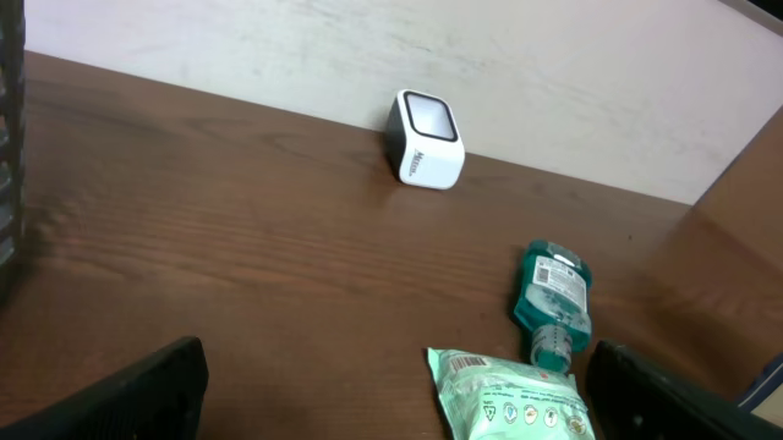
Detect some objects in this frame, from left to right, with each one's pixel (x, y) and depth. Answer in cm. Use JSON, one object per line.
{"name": "black mesh container", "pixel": [12, 84], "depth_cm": 17.3}
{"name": "white cube device", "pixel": [423, 143], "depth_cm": 49.0}
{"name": "green plastic packet", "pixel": [480, 396], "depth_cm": 25.5}
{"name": "teal mouthwash bottle", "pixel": [552, 302], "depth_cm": 36.1}

